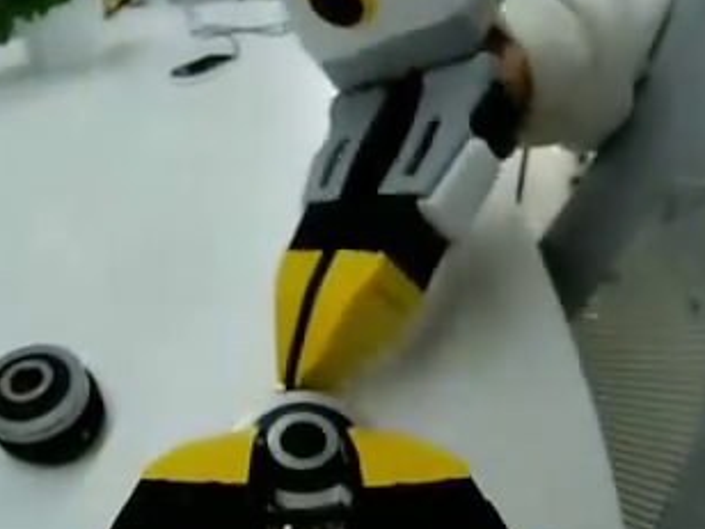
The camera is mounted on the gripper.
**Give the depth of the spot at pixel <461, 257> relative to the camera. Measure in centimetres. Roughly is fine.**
24 centimetres.

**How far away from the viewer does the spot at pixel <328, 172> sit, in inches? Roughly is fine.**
8 inches.

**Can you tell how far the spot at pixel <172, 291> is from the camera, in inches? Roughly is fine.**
8 inches.

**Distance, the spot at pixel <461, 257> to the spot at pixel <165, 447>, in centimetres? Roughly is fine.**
17 centimetres.

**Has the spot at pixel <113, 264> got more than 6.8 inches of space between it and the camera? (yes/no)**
Yes.

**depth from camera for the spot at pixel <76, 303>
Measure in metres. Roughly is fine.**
0.19 metres.

